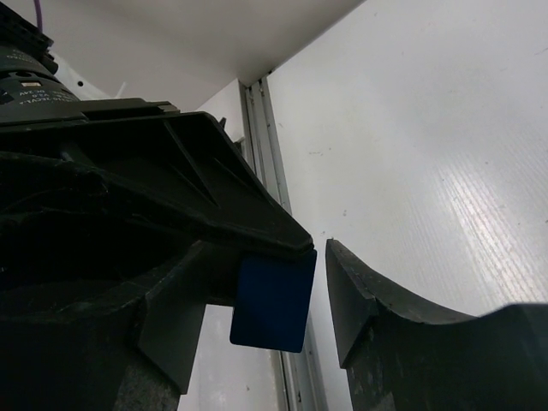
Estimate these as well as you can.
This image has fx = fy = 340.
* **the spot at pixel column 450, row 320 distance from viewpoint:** 6.5 centimeters
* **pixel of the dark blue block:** column 272, row 300
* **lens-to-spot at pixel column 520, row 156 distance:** 36.0 centimeters
